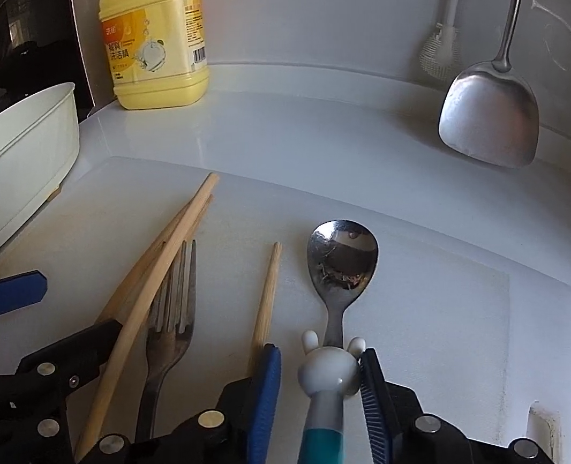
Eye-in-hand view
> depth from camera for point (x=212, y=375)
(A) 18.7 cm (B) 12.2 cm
B
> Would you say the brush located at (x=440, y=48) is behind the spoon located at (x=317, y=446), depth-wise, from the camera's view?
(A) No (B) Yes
B
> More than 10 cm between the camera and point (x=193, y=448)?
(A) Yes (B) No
B
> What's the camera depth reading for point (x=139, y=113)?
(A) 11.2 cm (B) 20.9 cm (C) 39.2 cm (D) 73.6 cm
C
